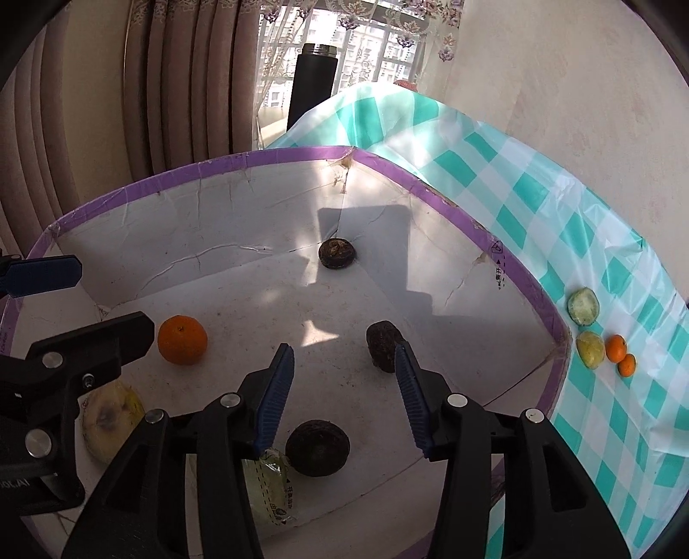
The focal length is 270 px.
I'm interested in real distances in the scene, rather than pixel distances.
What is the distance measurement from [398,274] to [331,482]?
0.187 m

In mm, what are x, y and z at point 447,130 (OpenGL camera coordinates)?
(154, 236, -334)

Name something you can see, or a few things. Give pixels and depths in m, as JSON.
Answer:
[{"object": "checked cloth", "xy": [538, 201], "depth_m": 0.348}, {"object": "dark round fruit", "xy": [317, 447], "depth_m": 0.129}]

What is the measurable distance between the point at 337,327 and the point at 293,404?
0.264 feet

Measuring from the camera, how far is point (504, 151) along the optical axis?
14.52 inches

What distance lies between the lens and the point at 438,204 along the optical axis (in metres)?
0.193

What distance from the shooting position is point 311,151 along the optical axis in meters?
0.218

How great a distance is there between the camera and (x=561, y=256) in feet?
1.079

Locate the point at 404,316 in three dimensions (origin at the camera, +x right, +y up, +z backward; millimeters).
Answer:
(55, -30, -249)

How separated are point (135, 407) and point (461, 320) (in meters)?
0.252

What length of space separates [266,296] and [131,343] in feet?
0.568

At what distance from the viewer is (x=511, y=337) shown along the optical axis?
153 mm

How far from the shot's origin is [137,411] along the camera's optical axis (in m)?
0.122

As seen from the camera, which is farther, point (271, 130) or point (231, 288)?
point (271, 130)

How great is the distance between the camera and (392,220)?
0.234 meters

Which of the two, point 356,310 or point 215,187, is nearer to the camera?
point 215,187

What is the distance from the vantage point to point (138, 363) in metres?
0.171

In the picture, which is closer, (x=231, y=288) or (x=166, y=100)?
(x=231, y=288)
